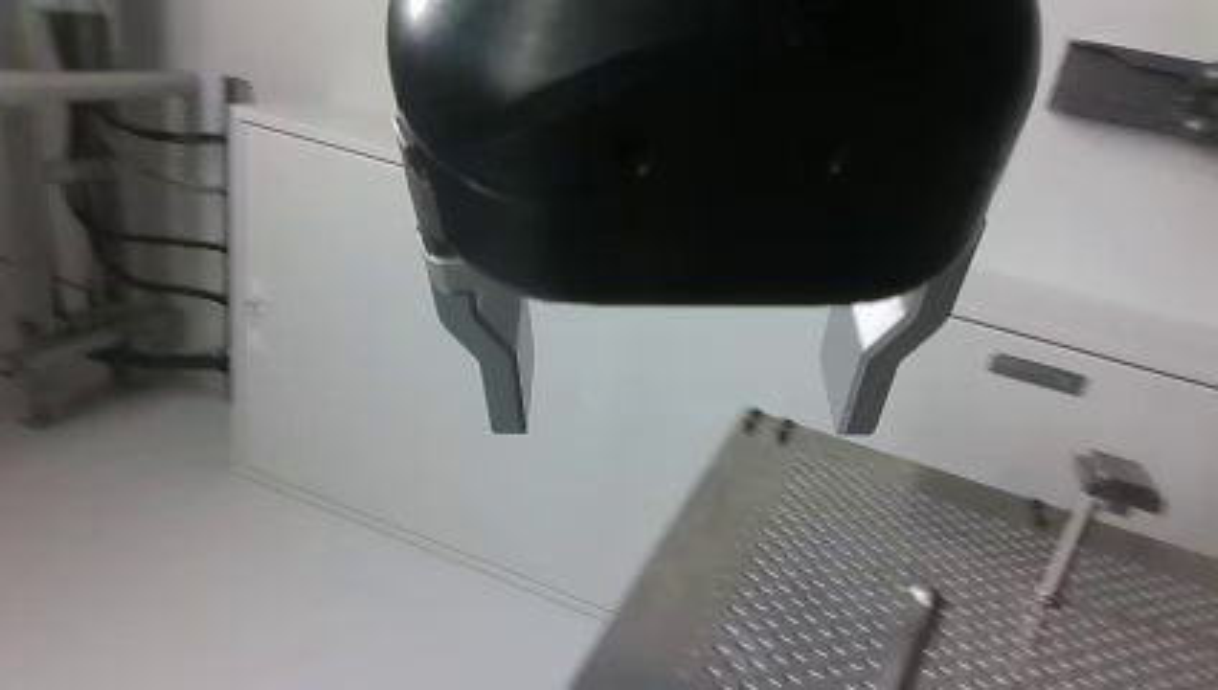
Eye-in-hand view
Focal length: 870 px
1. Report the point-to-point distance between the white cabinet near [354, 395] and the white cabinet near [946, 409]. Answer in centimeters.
Around 98.9 centimetres.
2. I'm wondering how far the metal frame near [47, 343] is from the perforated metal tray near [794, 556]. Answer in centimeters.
166.6 centimetres or so.
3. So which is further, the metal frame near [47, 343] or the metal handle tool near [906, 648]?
The metal frame, I'd say.
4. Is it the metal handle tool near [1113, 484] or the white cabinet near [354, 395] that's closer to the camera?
Should be the metal handle tool.
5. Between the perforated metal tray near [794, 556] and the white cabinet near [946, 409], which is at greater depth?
Probably the white cabinet.
